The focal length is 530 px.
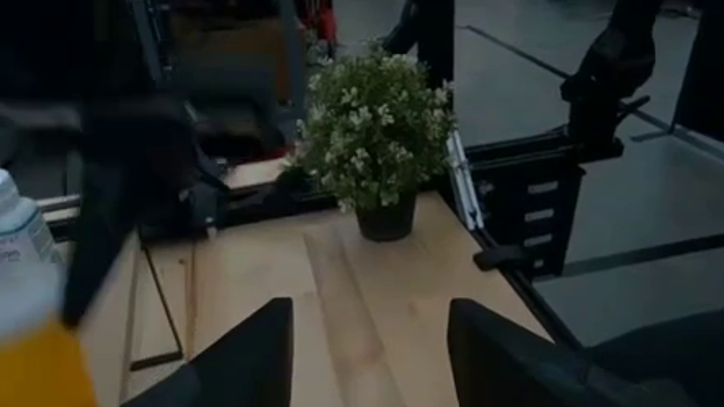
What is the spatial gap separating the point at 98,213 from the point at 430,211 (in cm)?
56.3

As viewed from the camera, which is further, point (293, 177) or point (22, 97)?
point (293, 177)

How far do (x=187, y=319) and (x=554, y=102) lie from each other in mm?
3145

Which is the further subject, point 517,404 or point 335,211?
point 335,211

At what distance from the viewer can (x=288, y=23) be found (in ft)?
8.180

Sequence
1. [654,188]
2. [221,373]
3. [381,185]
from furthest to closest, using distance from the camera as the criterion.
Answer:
[654,188], [381,185], [221,373]

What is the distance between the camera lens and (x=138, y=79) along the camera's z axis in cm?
20.9

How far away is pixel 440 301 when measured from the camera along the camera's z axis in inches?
21.61

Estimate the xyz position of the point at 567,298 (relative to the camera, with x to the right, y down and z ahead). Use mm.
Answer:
(690, 321, 1800)

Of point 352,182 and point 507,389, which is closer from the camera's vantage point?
point 507,389

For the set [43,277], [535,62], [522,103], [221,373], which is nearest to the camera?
[221,373]

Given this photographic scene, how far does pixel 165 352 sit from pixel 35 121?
35.9 cm

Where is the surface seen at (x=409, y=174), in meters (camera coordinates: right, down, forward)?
(0.047, -0.029, 0.541)

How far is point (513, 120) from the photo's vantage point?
10.178 ft

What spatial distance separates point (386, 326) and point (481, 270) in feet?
0.452

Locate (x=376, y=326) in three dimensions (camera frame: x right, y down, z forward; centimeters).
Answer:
(1.4, 12.2, 52.1)

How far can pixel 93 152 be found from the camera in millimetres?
181

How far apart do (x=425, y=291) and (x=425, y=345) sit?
0.260 feet

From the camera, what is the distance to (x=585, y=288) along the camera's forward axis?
1838mm

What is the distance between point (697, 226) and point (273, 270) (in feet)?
6.774

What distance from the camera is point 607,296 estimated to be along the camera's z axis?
1.799 meters

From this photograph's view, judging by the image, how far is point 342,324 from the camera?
0.526 m

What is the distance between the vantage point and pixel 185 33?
8.635 feet
